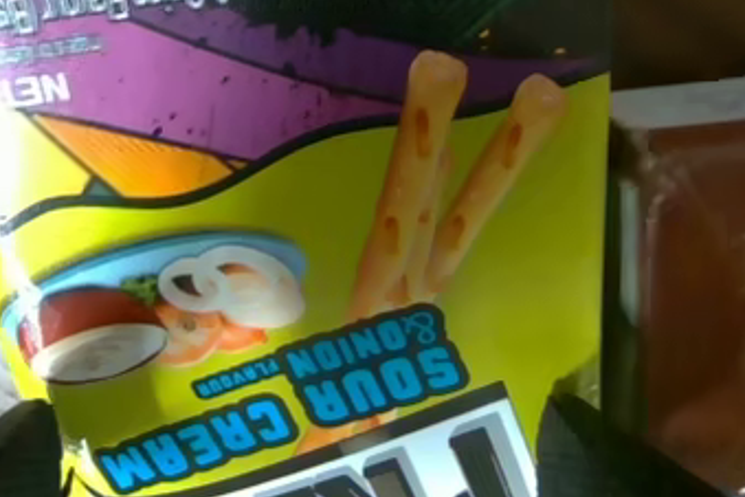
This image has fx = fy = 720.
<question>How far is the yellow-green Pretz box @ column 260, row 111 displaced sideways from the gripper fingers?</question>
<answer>Left: 0.3 cm</answer>
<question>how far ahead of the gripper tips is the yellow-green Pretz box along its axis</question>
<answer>About 0.6 cm</answer>
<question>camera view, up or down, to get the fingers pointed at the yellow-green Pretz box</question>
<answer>Up</answer>
